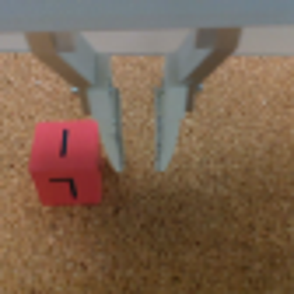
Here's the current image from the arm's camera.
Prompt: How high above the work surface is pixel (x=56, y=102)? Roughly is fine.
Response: Approximately 0 mm.

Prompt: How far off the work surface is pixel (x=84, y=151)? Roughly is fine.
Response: Approximately 34 mm.

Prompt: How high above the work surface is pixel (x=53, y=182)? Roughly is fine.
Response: Approximately 23 mm.

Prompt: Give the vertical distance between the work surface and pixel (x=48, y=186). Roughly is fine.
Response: Approximately 19 mm.

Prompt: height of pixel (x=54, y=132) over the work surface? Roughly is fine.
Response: Approximately 35 mm.

